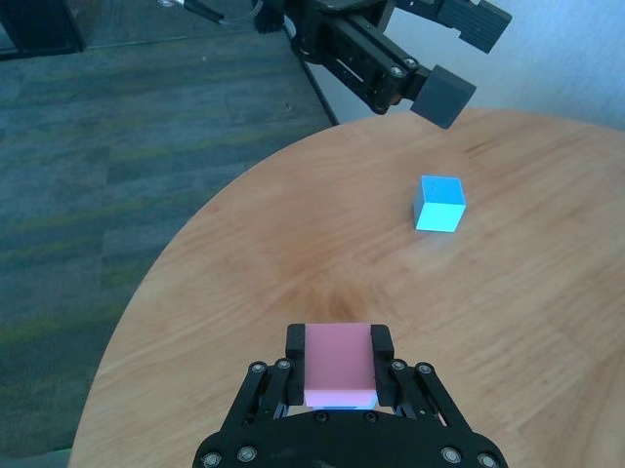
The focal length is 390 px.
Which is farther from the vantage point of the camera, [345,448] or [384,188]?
[384,188]

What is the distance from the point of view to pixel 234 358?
23.8cm

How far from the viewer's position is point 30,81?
1870 mm

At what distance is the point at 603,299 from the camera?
0.27 meters

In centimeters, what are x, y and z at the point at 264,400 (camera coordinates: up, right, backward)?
(-5.4, -1.6, -12.6)

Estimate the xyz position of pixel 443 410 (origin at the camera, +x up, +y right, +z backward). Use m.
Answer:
(-0.056, 0.042, -0.123)

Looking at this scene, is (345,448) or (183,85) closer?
(345,448)

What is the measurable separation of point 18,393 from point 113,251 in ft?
1.49

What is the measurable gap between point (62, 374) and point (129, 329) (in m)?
0.94

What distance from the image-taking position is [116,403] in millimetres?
221

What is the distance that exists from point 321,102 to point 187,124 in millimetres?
606

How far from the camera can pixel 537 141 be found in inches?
14.79

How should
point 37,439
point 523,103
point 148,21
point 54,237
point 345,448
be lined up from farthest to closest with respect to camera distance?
point 148,21 > point 54,237 > point 37,439 > point 523,103 > point 345,448

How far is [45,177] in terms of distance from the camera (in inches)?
56.79

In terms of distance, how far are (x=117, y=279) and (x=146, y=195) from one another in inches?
14.17

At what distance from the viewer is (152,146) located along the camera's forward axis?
1.56 metres

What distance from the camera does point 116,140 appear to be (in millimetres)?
1588
